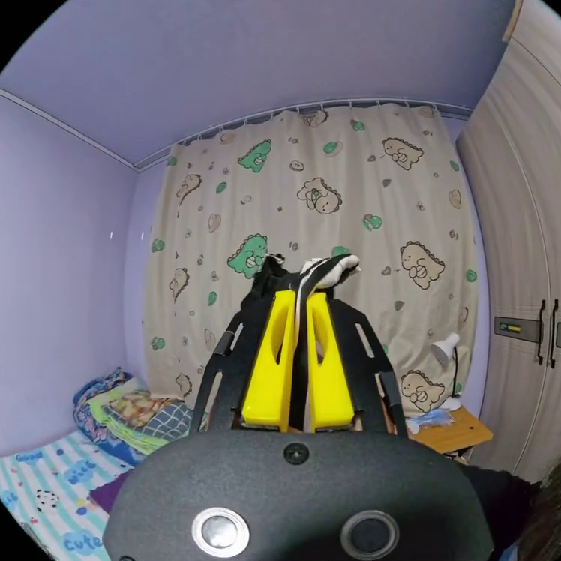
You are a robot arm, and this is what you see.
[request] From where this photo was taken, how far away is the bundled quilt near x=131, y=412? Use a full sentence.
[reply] The bundled quilt near x=131, y=412 is at a depth of 121.6 centimetres.
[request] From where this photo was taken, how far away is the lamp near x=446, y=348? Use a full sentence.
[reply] The lamp near x=446, y=348 is at a depth of 92.9 centimetres.
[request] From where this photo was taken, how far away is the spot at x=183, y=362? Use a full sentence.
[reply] The spot at x=183, y=362 is at a depth of 147.7 centimetres.
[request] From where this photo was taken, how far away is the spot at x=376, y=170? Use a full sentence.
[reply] The spot at x=376, y=170 is at a depth of 122.6 centimetres.
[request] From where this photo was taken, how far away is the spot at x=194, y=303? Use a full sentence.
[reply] The spot at x=194, y=303 is at a depth of 147.3 centimetres.
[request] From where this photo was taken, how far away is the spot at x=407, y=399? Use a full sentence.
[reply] The spot at x=407, y=399 is at a depth of 99.5 centimetres.
